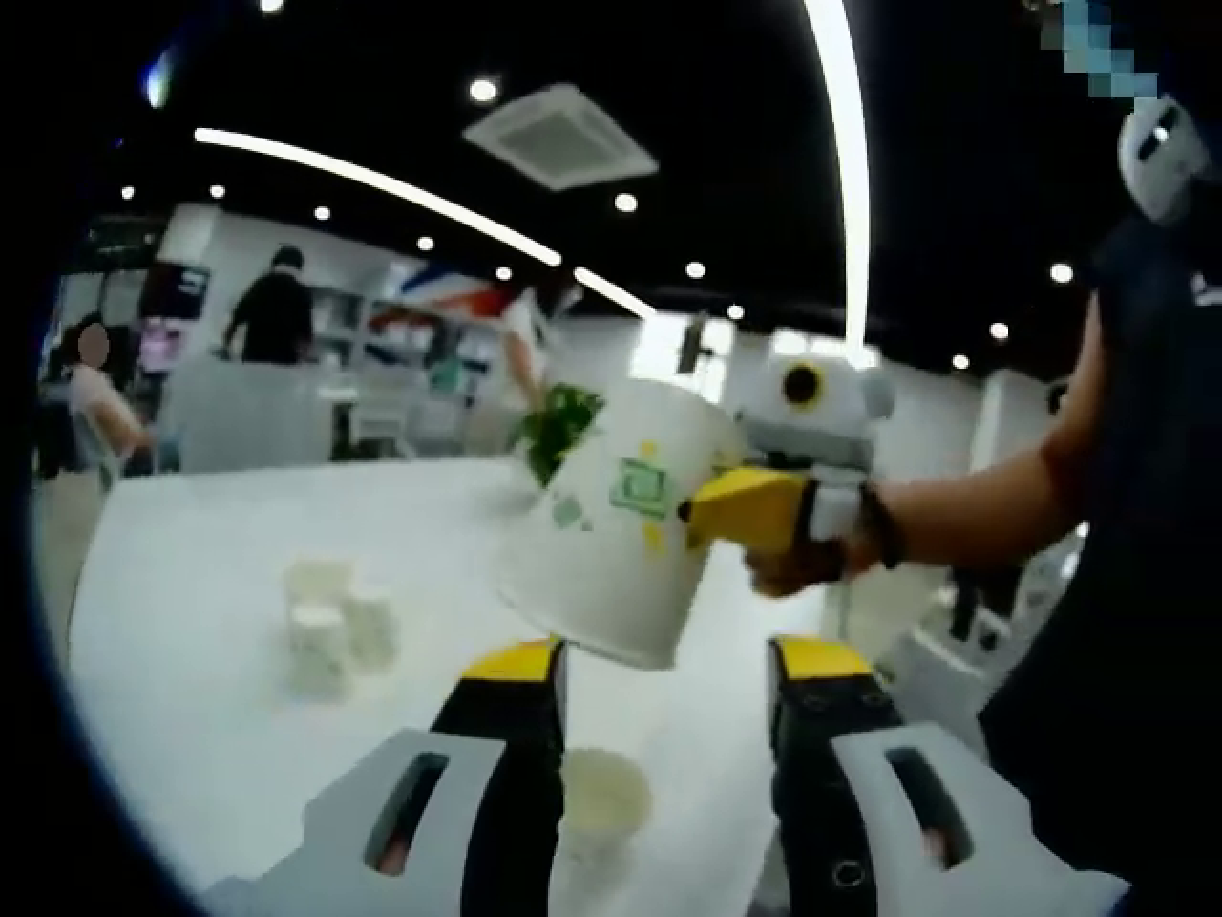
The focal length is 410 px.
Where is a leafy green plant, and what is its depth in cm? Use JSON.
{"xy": [548, 430], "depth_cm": 84.6}
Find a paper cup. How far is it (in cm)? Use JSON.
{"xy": [604, 564], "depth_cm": 10.8}
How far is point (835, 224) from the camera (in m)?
2.754
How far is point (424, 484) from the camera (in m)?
0.941
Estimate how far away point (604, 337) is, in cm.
625.5
